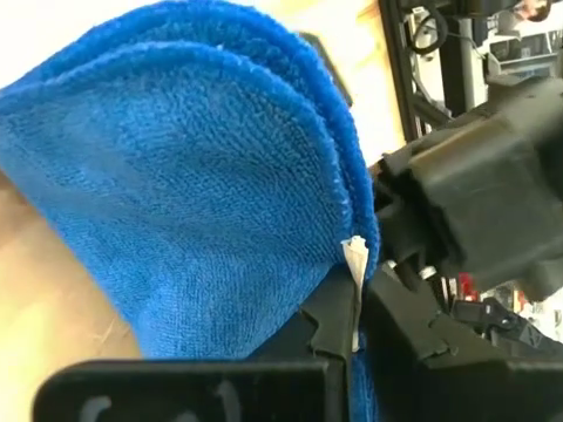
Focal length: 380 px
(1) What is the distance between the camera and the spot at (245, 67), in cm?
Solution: It's 9.0 cm away.
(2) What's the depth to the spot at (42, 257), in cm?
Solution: Approximately 14.1 cm.
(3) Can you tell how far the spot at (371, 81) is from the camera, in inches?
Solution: Maybe 16.6 in.
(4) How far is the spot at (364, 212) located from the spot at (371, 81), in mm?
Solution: Close to 364 mm.
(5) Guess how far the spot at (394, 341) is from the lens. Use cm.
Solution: About 6.7 cm.
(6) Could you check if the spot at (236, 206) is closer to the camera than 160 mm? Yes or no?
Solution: yes
